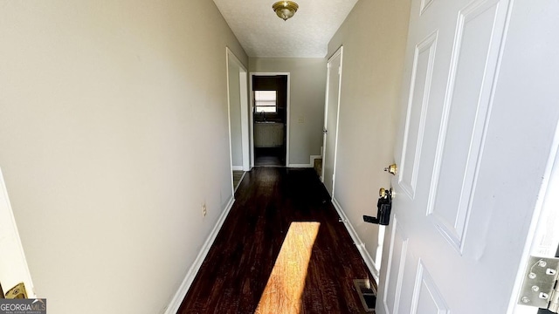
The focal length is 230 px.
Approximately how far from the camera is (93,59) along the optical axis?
33.6 inches

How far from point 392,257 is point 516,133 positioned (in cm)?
88

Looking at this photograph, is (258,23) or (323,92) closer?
(258,23)

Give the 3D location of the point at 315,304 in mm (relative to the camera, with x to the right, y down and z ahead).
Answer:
(246, 1003, 1575)

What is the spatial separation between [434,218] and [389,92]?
3.70 ft

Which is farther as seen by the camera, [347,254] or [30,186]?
[347,254]

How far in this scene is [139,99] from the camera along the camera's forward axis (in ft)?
3.75

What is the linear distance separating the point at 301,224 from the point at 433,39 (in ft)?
7.23

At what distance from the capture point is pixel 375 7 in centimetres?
186

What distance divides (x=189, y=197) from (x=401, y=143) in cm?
147

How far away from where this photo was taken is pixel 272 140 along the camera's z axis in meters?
7.22

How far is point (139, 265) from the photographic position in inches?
45.4

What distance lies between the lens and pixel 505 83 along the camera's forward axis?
50 cm

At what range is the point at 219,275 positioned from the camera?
184cm

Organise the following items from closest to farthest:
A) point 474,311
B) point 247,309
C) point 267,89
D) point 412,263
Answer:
point 474,311, point 412,263, point 247,309, point 267,89

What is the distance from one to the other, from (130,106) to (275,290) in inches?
59.1

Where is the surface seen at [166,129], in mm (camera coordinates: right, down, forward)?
(-686, -167, 1410)

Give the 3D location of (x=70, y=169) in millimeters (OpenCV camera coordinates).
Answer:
(-694, 42, 771)

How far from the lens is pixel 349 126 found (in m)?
2.53

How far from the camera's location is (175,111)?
1534 millimetres

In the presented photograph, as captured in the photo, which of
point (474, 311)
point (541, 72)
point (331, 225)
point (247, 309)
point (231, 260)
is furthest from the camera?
point (331, 225)

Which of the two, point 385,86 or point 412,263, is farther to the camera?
point 385,86

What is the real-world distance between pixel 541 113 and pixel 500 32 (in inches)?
9.0
